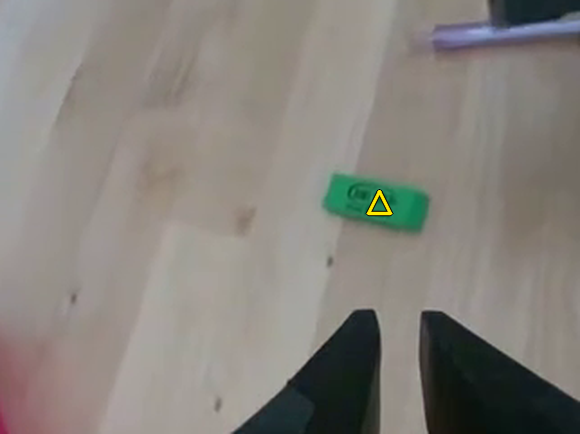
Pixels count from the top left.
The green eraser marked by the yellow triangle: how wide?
Close to 2.2cm.
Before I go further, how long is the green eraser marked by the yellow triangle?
close to 4.9cm
